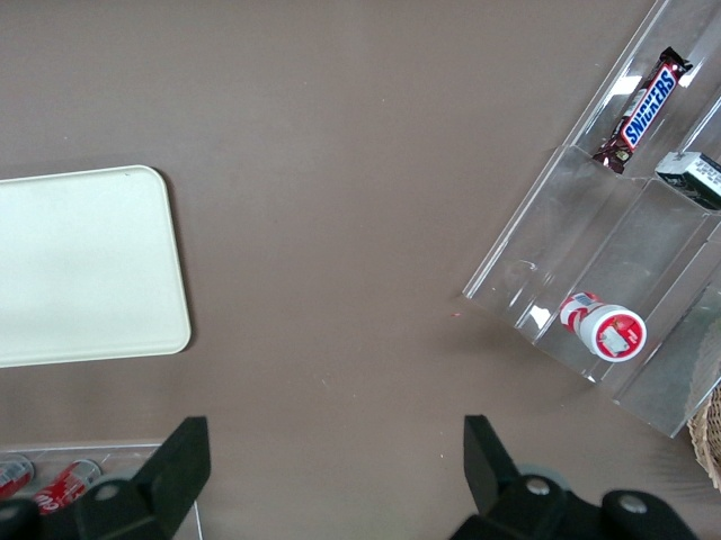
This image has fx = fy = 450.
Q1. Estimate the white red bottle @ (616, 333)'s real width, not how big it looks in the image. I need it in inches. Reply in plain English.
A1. To grasp the white red bottle @ (616, 333), the gripper must open about 1.7 inches.

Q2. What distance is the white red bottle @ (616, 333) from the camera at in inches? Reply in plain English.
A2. The white red bottle @ (616, 333) appears at a camera distance of 15.5 inches.

